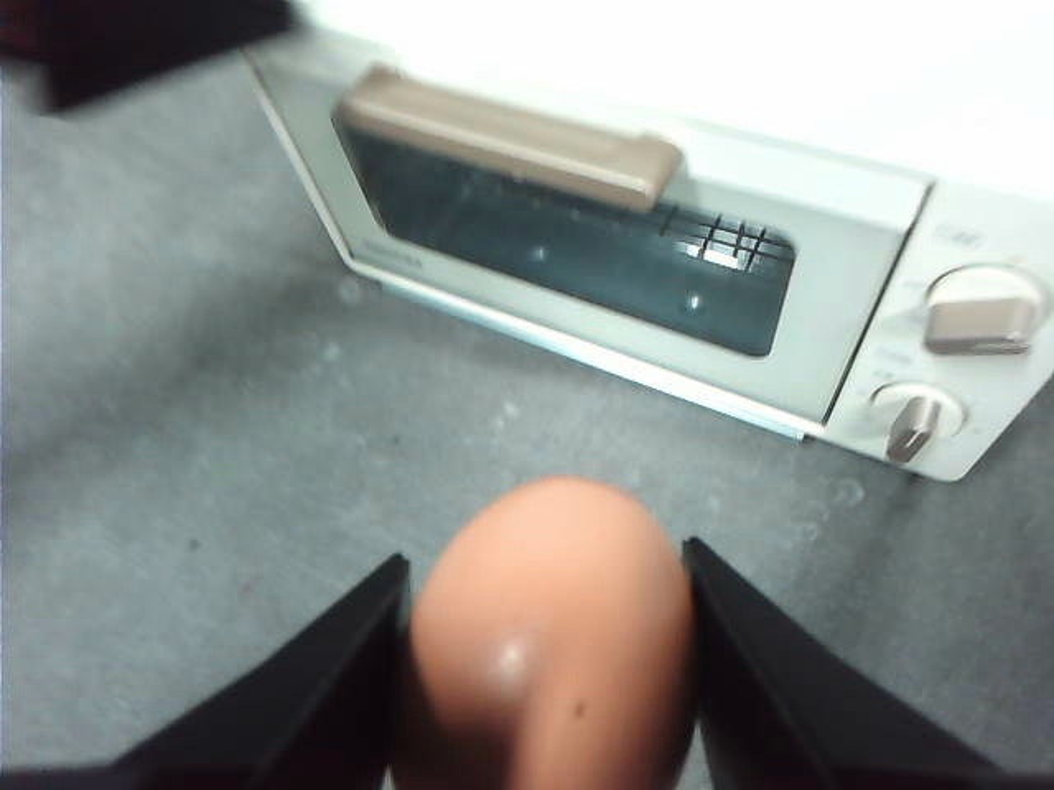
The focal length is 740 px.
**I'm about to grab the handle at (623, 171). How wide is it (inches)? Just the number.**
1.0

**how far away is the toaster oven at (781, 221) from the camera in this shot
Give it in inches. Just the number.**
10.7

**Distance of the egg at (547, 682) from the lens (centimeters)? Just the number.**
8.7

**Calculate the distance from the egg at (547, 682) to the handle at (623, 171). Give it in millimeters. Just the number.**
202

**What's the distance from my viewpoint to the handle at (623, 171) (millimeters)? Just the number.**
255

